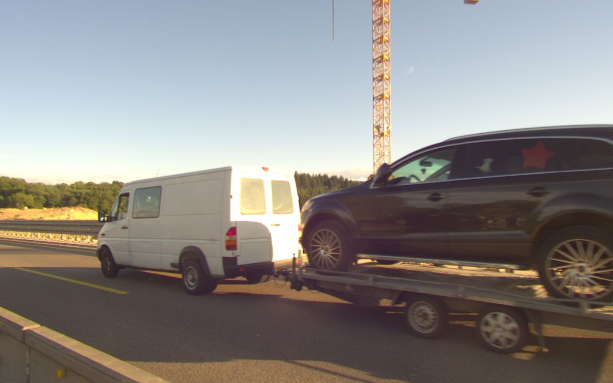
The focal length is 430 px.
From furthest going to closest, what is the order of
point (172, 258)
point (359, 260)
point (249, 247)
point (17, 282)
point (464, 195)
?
point (17, 282) > point (172, 258) > point (249, 247) > point (359, 260) > point (464, 195)

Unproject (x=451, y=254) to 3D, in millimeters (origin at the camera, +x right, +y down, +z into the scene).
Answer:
(1667, 713, 4978)

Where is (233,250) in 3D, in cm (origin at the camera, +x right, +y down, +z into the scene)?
(-119, 93, 694)

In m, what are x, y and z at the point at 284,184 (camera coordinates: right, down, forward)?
(-0.34, -0.10, 6.45)

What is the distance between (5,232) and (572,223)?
118 feet

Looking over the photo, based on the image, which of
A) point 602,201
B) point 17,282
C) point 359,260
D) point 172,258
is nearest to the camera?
point 602,201

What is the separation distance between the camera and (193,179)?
794cm

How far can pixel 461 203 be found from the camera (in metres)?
4.73

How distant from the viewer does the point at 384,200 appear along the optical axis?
5.75 m

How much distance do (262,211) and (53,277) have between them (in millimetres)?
6526

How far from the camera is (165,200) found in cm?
846

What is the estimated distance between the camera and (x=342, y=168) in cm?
745

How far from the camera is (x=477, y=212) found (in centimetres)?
457

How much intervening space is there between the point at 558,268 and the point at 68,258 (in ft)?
49.4

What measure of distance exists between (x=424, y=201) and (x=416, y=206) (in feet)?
0.39

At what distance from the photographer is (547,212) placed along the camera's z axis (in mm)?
4176

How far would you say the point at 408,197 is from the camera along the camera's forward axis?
5.17 m

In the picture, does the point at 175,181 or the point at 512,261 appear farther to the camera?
the point at 175,181

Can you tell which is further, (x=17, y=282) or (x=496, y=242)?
(x=17, y=282)

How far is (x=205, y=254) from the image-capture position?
24.7 feet

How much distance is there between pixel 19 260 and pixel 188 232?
9945 mm

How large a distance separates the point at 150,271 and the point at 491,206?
6.90 meters

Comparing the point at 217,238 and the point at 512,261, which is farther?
the point at 217,238
